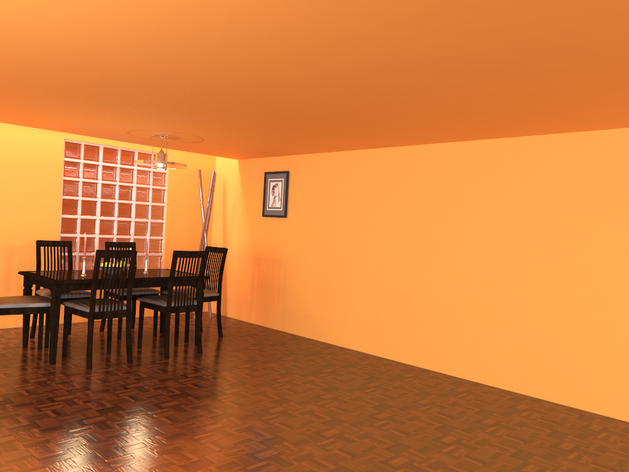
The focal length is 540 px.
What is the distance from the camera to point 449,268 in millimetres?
4027

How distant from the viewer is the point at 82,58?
240 centimetres

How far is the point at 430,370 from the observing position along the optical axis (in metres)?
4.09

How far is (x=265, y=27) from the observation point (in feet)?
6.25

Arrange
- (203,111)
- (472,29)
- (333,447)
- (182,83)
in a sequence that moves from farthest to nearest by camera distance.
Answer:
1. (203,111)
2. (182,83)
3. (333,447)
4. (472,29)

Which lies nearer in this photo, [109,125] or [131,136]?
[109,125]

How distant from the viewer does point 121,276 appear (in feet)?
12.4

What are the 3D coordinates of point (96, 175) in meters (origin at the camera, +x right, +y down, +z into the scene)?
(-2.11, -0.59, 5.27)

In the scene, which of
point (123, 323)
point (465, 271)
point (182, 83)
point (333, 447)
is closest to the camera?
point (333, 447)

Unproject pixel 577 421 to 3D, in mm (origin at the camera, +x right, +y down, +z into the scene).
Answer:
(1506, 1063, 3117)

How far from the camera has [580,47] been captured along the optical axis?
1.92 m

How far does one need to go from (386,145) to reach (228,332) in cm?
226

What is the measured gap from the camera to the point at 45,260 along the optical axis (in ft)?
14.7

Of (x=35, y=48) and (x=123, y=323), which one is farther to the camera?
(x=123, y=323)

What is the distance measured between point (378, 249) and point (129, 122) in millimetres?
2165

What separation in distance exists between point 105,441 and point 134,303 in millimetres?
2638

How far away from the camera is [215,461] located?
92.3 inches

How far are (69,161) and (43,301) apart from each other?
1.77 metres

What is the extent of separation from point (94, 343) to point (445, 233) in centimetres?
290

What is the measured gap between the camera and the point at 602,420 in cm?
316

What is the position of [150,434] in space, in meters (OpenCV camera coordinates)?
(-0.78, 0.95, 2.60)

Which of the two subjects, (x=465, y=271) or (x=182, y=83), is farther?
(x=465, y=271)

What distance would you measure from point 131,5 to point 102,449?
72.2 inches
